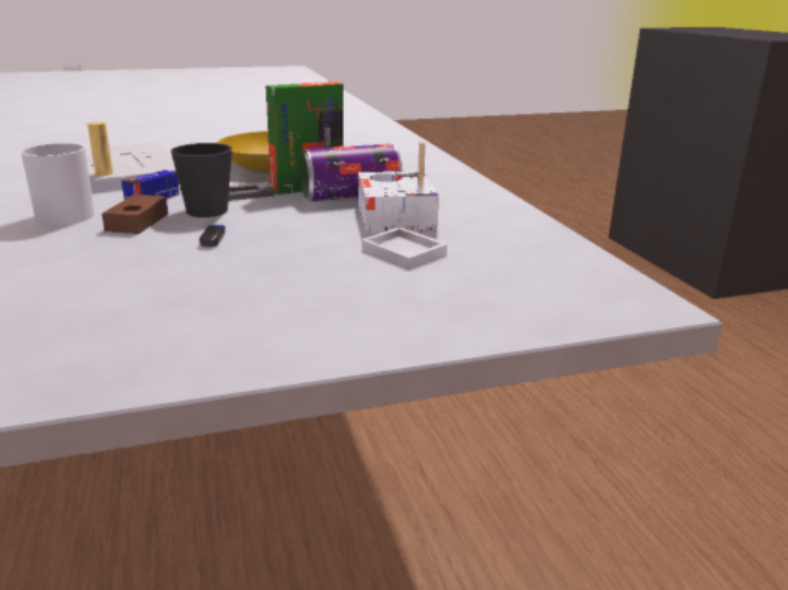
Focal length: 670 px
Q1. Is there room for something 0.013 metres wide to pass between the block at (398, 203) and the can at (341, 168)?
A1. No.

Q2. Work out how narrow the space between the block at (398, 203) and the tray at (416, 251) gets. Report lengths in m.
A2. Approx. 0.015 metres.

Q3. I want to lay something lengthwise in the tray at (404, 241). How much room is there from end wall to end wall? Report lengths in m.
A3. Approx. 0.061 metres.

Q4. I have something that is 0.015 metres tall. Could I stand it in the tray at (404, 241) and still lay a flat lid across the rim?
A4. No.

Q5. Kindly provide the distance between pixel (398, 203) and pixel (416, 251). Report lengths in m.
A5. Approx. 0.075 metres.

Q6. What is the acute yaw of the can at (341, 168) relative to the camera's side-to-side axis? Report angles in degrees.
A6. Approx. 19 degrees.

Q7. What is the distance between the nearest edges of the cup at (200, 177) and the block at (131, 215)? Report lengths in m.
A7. Approx. 0.017 metres.

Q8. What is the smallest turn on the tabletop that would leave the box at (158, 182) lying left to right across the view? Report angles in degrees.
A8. Approx. 57 degrees.

